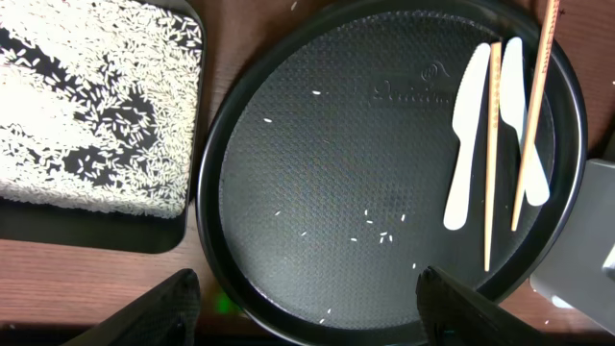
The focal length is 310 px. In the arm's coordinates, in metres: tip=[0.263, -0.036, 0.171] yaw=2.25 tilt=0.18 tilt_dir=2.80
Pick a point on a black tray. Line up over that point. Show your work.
Black tray: pixel (33, 222)
Going straight down, the gripper lands at: (275, 138)
Gap right in the picture ≈ -0.190 m
Gap up in the picture ≈ -0.056 m
Picture right, in the arm's axes = (cos(yaw), sin(yaw)) = (cos(2.25), sin(2.25)) = (-0.628, 0.778)
Picture up, in the arm's axes = (-sin(yaw), cos(yaw)) = (-0.778, -0.628)
Move = gap right · picture right + gap up · picture up = -0.190 · (-0.628, 0.778) + (-0.056) · (-0.778, -0.628) = (0.163, -0.113) m
Target = tip + move = (0.263, -0.036) + (0.163, -0.113) = (0.426, -0.149) m
Distance to move = √(0.163² + (-0.113)²) = 0.198 m
Lined up before the move (within 0.02 m)? 0.198 ≥ 0.02, so no
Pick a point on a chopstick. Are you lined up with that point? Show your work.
Chopstick: pixel (548, 33)
Going straight down, the gripper lands at: (275, 138)
Gap right in the picture ≈ 0.210 m
Gap up in the picture ≈ 0.084 m
Picture right, in the arm's axes = (cos(yaw), sin(yaw)) = (cos(2.25), sin(2.25)) = (-0.628, 0.778)
Picture up, in the arm's axes = (-sin(yaw), cos(yaw)) = (-0.778, -0.628)
Move = gap right · picture right + gap up · picture up = 0.210 · (-0.628, 0.778) + 0.084 · (-0.778, -0.628) = (-0.197, 0.111) m
Target = tip + move = (0.263, -0.036) + (-0.197, 0.111) = (0.066, 0.075) m
Distance to move = √((-0.197)² + 0.111²) = 0.226 m
Lined up (within 0.02 m)? 0.226 ≥ 0.02, so no
